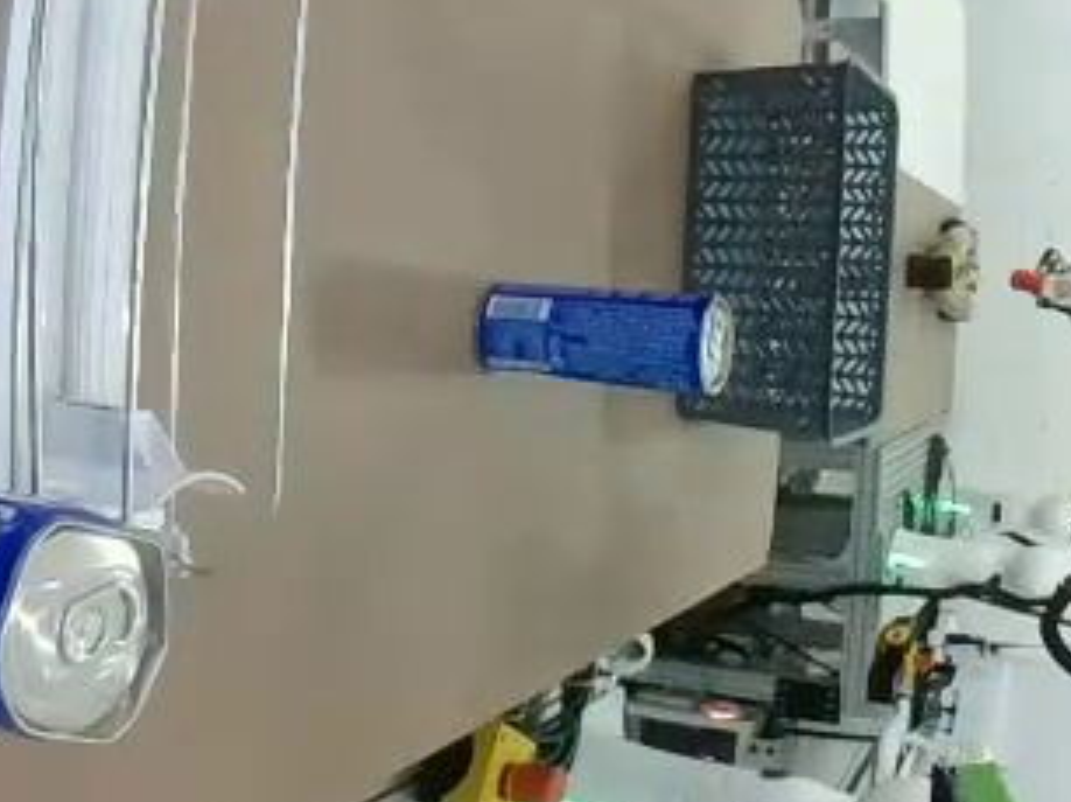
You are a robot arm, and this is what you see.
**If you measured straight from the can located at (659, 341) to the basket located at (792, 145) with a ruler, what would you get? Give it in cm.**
approx. 33.1 centimetres

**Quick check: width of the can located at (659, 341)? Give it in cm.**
approx. 4.8 centimetres

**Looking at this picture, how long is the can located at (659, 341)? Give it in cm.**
approx. 13.9 centimetres

